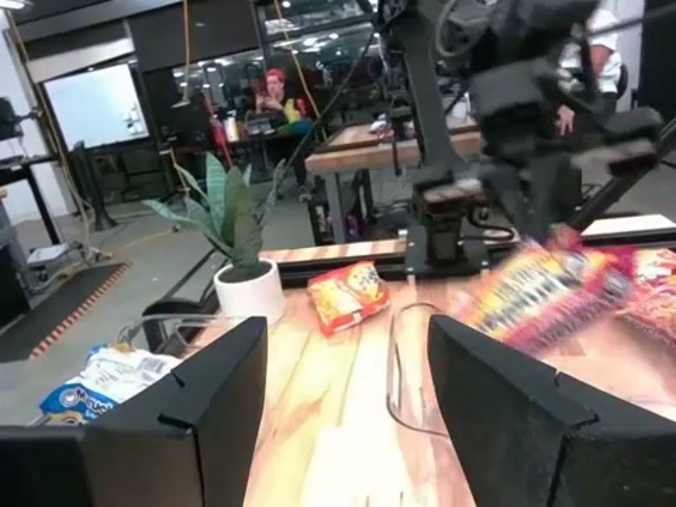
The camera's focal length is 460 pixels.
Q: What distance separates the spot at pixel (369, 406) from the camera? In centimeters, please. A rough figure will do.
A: roughly 48 cm
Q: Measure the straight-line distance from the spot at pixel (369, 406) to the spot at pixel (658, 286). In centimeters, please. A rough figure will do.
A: roughly 35 cm
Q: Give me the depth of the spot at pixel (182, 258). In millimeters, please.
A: roughly 3655 mm
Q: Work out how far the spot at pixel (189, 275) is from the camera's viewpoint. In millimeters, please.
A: roughly 3171 mm
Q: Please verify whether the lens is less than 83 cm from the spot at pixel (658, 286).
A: yes
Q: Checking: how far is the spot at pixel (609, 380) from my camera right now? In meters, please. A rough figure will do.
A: roughly 0.47 m
